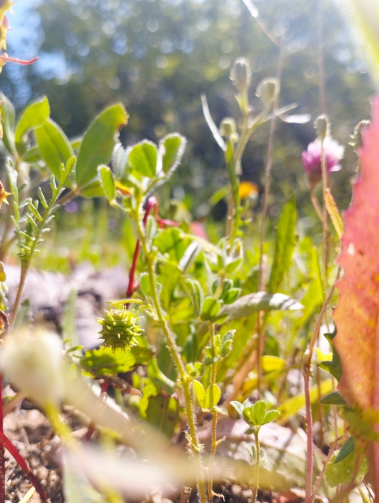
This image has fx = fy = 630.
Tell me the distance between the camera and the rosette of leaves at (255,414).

roughly 0.112 m

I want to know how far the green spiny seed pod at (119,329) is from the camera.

roughly 0.115 m

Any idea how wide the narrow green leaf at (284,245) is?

roughly 0.005 m

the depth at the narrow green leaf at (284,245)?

roughly 0.159 m

